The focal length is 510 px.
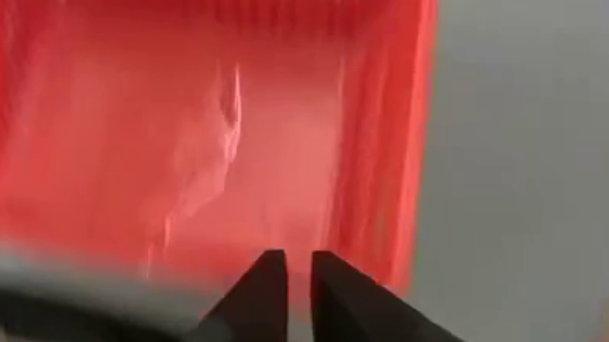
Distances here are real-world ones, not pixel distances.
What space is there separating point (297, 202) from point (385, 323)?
7.90 inches

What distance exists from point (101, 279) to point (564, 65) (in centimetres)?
28.1

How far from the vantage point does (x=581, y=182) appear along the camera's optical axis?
12.14 inches

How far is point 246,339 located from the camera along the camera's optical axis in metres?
0.066

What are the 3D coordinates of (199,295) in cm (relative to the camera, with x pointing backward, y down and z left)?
(-27.9, 6.9, 5.9)

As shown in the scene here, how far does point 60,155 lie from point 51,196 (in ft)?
0.073

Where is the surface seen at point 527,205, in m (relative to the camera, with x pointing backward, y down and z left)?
(-0.307, 0.020, -0.127)

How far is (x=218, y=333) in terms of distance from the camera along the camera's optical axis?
0.067 meters

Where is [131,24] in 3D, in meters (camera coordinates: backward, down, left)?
(-0.259, -0.076, 0.090)

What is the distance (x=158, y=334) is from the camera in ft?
0.920

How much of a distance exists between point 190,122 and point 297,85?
6.0 cm

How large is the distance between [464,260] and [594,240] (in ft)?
0.252

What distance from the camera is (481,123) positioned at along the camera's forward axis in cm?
29.6

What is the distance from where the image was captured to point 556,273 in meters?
0.316

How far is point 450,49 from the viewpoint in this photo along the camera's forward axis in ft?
0.939

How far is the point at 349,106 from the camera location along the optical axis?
0.895ft

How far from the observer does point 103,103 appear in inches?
10.23

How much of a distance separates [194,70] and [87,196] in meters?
0.087
